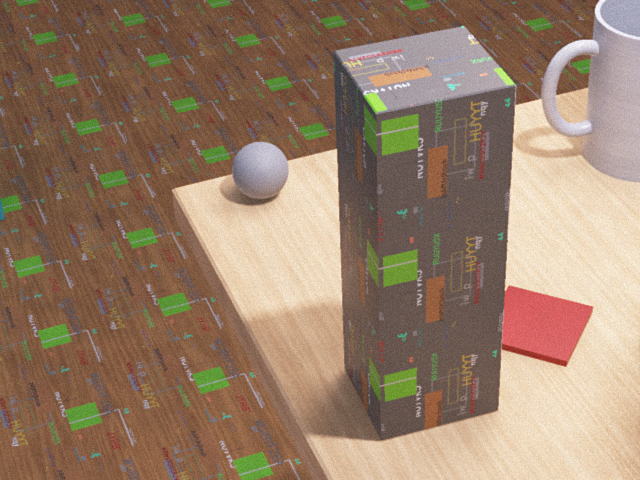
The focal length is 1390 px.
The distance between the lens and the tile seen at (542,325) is 85 centimeters.
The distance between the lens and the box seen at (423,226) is 70 centimeters.
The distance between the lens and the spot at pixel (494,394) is 79 centimeters.
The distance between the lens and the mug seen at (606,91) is 95 centimeters.
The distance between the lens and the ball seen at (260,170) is 95 centimeters.
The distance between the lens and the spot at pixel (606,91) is 95 centimeters.
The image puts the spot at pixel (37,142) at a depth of 244 centimeters.
